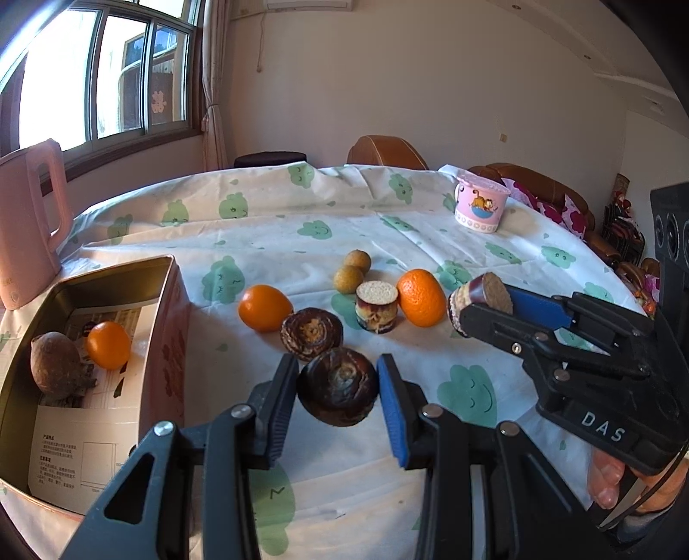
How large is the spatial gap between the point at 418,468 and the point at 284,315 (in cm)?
14.1

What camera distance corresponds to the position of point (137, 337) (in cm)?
16.7

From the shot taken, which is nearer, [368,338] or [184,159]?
[368,338]

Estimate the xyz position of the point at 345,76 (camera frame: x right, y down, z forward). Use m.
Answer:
(0.075, -1.941, 1.751)

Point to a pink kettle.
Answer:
(28, 220)

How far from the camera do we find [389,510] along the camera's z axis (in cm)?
9.6

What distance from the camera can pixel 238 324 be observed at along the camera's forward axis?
193 millimetres

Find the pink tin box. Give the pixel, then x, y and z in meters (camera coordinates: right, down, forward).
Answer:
(170, 310), at (-0.112, 0.011, 0.151)

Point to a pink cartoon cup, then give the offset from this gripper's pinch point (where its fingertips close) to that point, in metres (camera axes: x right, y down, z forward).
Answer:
[479,207], offset (0.239, -0.181, 0.248)

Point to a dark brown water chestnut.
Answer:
(339, 387)

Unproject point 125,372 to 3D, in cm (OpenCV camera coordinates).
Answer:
(-15.4, 5.7, 14.0)

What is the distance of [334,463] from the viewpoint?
11.8 centimetres

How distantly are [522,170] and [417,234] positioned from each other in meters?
2.718

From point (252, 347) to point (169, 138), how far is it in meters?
1.977

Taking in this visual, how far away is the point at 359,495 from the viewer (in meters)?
0.103

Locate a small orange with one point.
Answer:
(109, 345)

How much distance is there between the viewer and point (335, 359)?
115 mm

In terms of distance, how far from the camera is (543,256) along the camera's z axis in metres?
0.336

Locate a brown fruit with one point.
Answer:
(55,364)

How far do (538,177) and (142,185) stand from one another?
350.5 cm

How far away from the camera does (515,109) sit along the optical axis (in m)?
1.774

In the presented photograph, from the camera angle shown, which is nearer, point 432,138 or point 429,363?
point 429,363

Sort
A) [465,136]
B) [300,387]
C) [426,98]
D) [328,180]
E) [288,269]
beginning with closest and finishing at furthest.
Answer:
[300,387], [288,269], [328,180], [426,98], [465,136]
